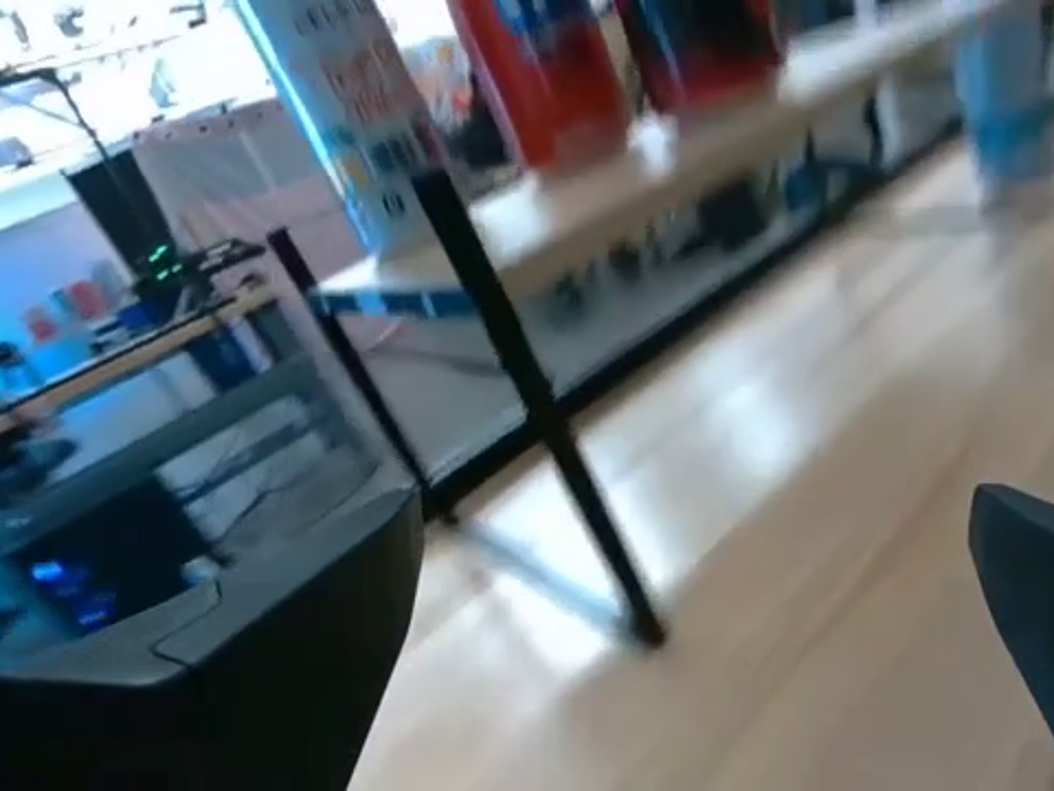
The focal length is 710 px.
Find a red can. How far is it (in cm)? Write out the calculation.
Pixel: (534, 45)
Edge pixels: (489, 92), (607, 49)
Span in pixels = sqrt((607 - 489)**2 + (92 - 49)**2) = 126 px
Real span ~ 6.0 cm
Depth = focal length * real span / span in pixels = 710 * 6.0 / 126 = 33.8 cm
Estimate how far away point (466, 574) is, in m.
0.36
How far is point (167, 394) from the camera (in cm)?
299.8
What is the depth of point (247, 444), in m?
2.95
